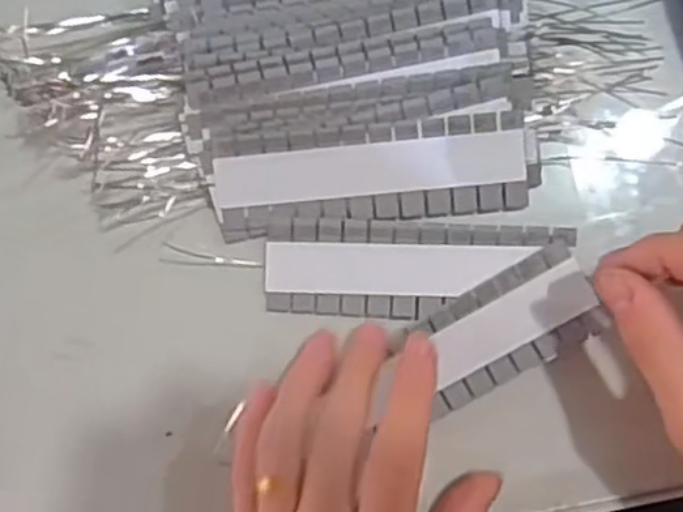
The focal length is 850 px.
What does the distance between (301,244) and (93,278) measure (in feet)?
0.306

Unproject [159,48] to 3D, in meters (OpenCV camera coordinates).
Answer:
(-0.075, -0.085, 0.354)

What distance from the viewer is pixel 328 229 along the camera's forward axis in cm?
35.1

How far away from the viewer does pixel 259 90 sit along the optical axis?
1.126ft

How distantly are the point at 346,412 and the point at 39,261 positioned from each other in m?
0.153

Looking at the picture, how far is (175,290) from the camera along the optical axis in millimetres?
368

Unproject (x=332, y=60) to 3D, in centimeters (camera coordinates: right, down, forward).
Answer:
(-0.4, -7.8, 34.0)

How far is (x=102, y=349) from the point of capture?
37.0 cm

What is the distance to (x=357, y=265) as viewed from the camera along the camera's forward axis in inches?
13.79

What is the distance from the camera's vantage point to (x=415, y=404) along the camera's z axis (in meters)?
0.301

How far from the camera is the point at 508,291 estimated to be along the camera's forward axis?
13.29 inches

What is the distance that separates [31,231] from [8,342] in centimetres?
4.9

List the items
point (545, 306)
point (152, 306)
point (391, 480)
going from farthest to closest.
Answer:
point (152, 306) > point (545, 306) > point (391, 480)

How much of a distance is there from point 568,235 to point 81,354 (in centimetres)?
21.1

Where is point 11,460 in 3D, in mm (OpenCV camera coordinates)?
(-142, 88, 371)

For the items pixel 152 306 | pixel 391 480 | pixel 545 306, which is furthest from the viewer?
pixel 152 306

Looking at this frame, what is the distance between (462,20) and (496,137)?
0.159ft

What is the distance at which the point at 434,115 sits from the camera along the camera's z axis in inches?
13.41

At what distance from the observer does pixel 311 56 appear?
0.340 m

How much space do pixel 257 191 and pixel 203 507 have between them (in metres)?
0.138

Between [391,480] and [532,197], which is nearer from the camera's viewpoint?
[391,480]

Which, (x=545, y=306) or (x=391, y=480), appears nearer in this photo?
(x=391, y=480)

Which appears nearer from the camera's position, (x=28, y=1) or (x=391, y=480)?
(x=391, y=480)
